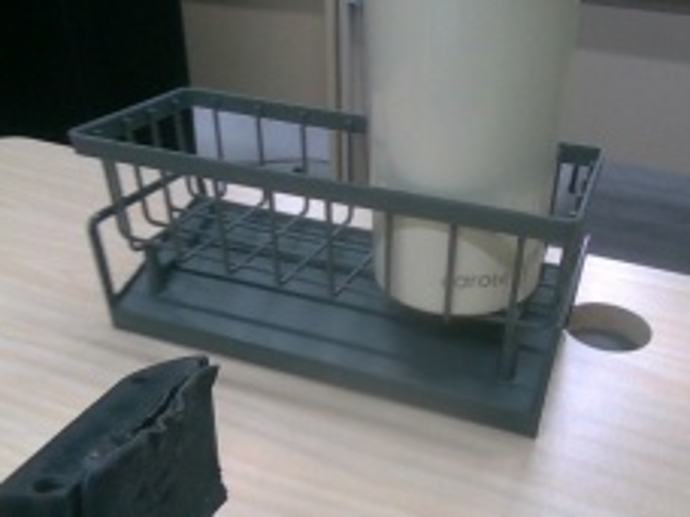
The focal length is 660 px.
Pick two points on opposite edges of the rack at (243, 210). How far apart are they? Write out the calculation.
Physical span ≈ 13.5 cm
Edges: (301, 372), (340, 112)
Apparent span = sqrt((340 - 301)^2 + (372 - 112)^2) = 263 px
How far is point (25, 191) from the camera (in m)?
0.485
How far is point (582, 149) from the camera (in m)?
0.303
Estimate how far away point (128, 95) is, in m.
1.447
